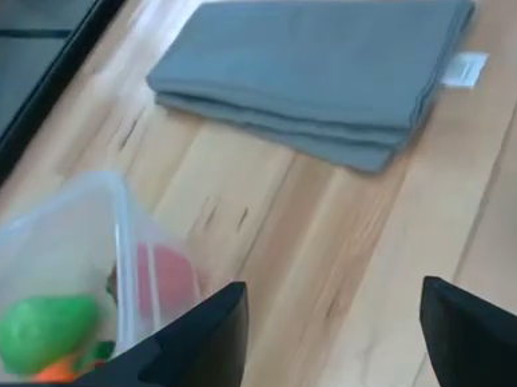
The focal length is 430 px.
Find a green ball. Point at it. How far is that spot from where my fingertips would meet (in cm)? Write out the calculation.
Where the fingertips would meet: pixel (331, 299), depth: about 11.0 cm
Green ball: pixel (44, 327), depth: about 26.5 cm
Ahead = object depth - fingertip depth = 26.5 - 11.0 = 15.5 cm
Right of the fingertips: about -16.3 cm
Down from the fingertips: about 4.5 cm
Total distance = sqrt(ahead^2 + right^2 + down^2) = sqrt(15.5^2 + (-16.3)^2 + 4.5^2) = 22.9 cm
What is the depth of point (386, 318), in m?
0.220
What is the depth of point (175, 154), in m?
0.344
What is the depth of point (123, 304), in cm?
18.5
